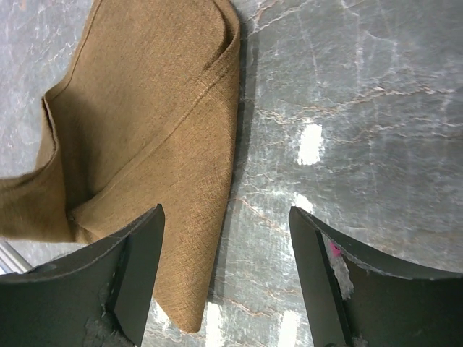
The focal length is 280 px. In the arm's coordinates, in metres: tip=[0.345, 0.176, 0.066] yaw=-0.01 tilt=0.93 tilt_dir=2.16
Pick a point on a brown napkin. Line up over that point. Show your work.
Brown napkin: pixel (139, 118)
Where the gripper would land: (274, 195)
Error right in the picture ≈ -0.140 m
Error up in the picture ≈ 0.056 m
Picture right, in the arm's axes = (cos(yaw), sin(yaw)) = (cos(-0.01), sin(-0.01)) = (1.000, -0.010)
Picture up, in the arm's axes = (-sin(yaw), cos(yaw)) = (0.010, 1.000)
Move = error right × picture right + error up × picture up = -0.140 × (1.000, -0.010) + 0.056 × (0.010, 1.000) = (-0.139, 0.057) m
New position = tip + move = (0.345, 0.176) + (-0.139, 0.057) = (0.206, 0.233) m
Distance to move = √((-0.139)² + 0.057²) = 0.150 m
Lined up to begin with (within 0.02 m)? 0.150 ≥ 0.02, so no
